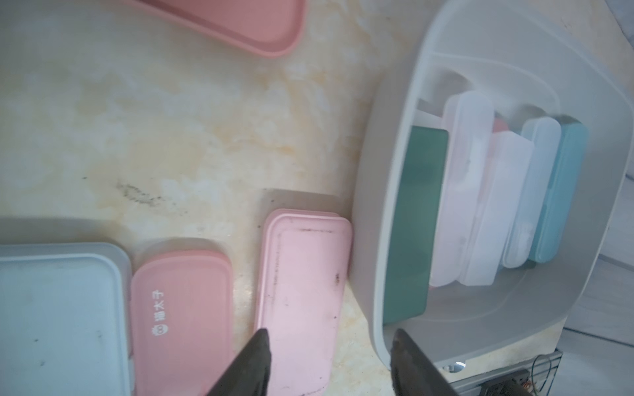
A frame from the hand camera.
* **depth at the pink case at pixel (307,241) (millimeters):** 212
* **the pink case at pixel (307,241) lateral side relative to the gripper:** left
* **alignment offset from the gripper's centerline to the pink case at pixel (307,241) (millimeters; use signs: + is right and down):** -15, 35
